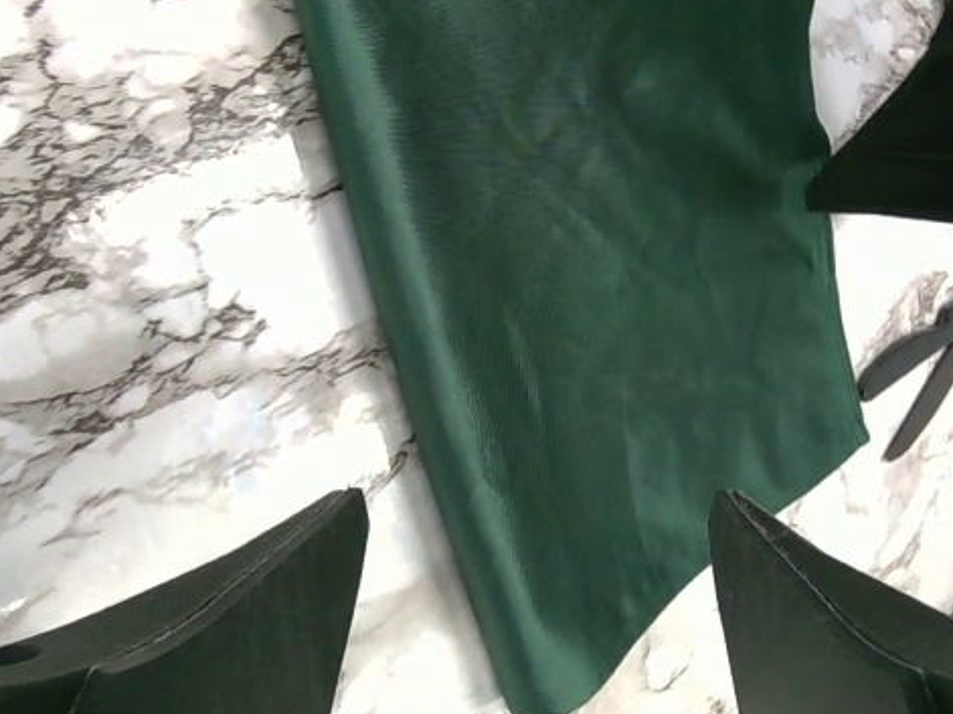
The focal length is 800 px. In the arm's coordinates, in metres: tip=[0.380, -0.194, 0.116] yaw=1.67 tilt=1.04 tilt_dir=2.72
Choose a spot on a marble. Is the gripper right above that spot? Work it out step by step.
Marble: at (353, 543)
Going straight down, the gripper lands at: (324, 469)
Error right in the picture ≈ -0.030 m (measured in the arm's xy plane; from this camera angle, the point appears right of the landing spot)
Error up in the picture ≈ -0.005 m
Picture right, in the arm's axes = (cos(yaw), sin(yaw)) = (cos(1.67), sin(1.67)) = (-0.099, 0.995)
Picture up, in the arm's axes = (-sin(yaw), cos(yaw)) = (-0.995, -0.099)
Move = error right × picture right + error up × picture up = -0.030 × (-0.099, 0.995) + (-0.005) × (-0.995, -0.099) = (0.008, -0.029) m
Goal = tip + move = (0.380, -0.194) + (0.008, -0.029) = (0.388, -0.223) m
Length of the move = √(0.008² + (-0.029)²) = 0.030 m
Lined up (within 0.02 m)? 0.030 ≥ 0.02, so no
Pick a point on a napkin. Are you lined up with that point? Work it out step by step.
Napkin: at (583, 259)
Going straight down, the gripper lands at: (324, 469)
Error right in the picture ≈ 0.094 m
Error up in the picture ≈ 0.067 m
Picture right, in the arm's axes = (cos(yaw), sin(yaw)) = (cos(1.67), sin(1.67)) = (-0.099, 0.995)
Picture up, in the arm's axes = (-sin(yaw), cos(yaw)) = (-0.995, -0.099)
Move = error right × picture right + error up × picture up = 0.094 × (-0.099, 0.995) + 0.067 × (-0.995, -0.099) = (-0.076, 0.087) m
Goal = tip + move = (0.380, -0.194) + (-0.076, 0.087) = (0.304, -0.107) m
Length of the move = √((-0.076)² + 0.087²) = 0.116 m
Lined up (within 0.02 m)? 0.116 ≥ 0.02, so no
